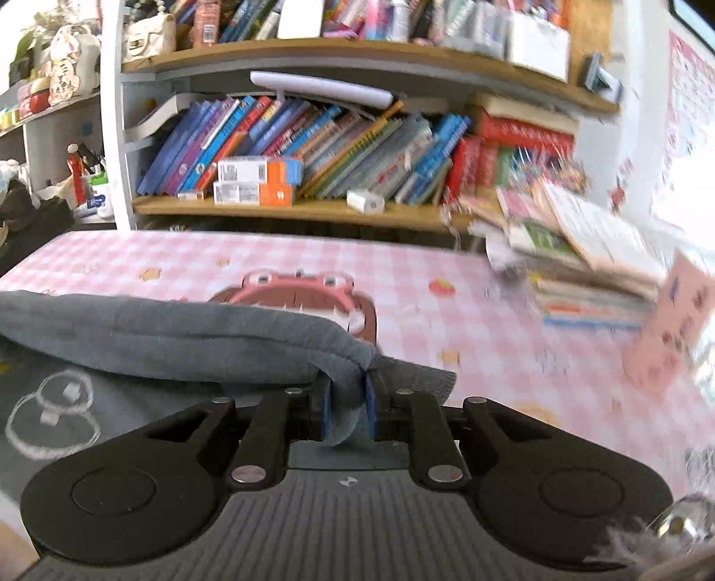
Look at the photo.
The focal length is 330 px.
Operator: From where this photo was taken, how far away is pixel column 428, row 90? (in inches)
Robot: 22.0 in
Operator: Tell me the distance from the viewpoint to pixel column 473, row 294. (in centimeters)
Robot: 42.4 cm
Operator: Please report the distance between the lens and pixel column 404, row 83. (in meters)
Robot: 0.546 m
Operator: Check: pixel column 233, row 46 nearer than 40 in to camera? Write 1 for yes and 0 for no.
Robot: 1
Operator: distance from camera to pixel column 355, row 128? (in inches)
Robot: 20.9 in
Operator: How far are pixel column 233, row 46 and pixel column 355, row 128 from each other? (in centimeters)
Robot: 25.8 cm
